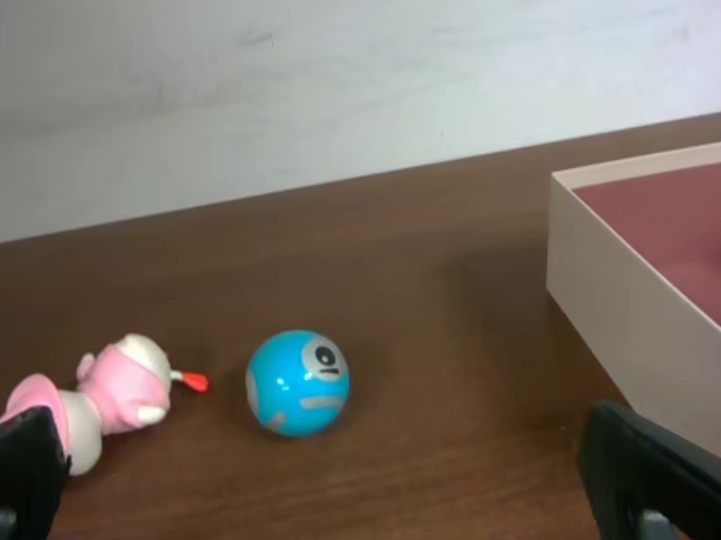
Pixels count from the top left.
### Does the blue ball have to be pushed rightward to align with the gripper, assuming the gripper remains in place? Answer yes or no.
Yes

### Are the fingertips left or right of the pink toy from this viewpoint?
Right

